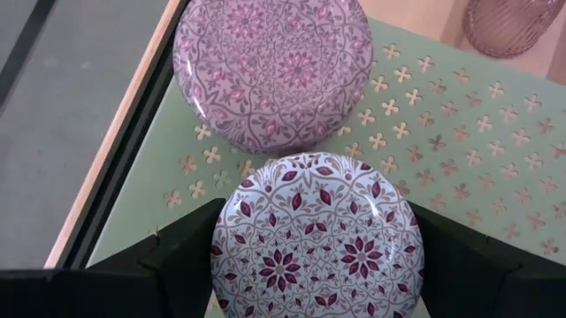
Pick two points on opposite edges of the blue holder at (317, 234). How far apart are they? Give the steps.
Physical span ~ 5.8 cm
Opposite edges: (213, 234), (420, 234)
Span in pixels = 420 - 213 = 207 px
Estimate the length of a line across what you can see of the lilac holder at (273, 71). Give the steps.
Physical span ~ 5.7 cm
Opposite edges: (175, 76), (369, 76)
Span in pixels = 369 - 175 = 194 px
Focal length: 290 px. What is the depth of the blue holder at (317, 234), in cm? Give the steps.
Distance = focal length * physical span / span in pixels = 290 * 5.8 / 207 = 8.1 cm
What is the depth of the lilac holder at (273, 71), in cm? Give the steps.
Distance = focal length * physical span / span in pixels = 290 * 5.7 / 194 = 8.5 cm
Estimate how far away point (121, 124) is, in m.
0.236
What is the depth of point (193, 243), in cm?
7.5
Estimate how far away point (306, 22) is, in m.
0.083
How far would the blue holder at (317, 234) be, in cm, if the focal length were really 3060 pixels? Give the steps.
Distance = focal length * physical span / span in pixels = 3060 * 5.8 / 207 = 85.7 cm
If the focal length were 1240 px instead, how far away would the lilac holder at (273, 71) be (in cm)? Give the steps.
Distance = focal length * physical span / span in pixels = 1240 * 5.7 / 194 = 36.4 cm
